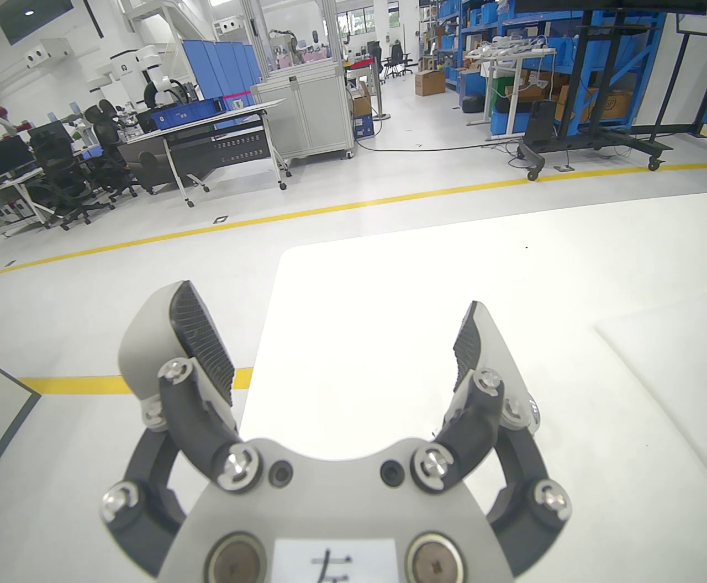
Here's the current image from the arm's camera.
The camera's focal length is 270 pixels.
What's the camera depth reading for the point at 374,5? approx. 5.26 m
what is distance of the point at 149,220 to the camera approx. 2.66 m
quick q: the point at 285,408 under 0.57 m from the cam? Yes or no? yes
How far from the point at 362,365 is the point at 226,125? approx. 2.97 m
Find the difference in distance from the camera, the point at 226,125 versus the point at 578,387. approx. 2.22 m
Give me the range from the camera to the point at 362,365. approx. 0.32 m
Work out how far the point at 225,164 is from the camera's viewpoint. approx. 2.64 m
I'm wondering how far the point at 578,387 is from the point at 225,164. approx. 3.12 m
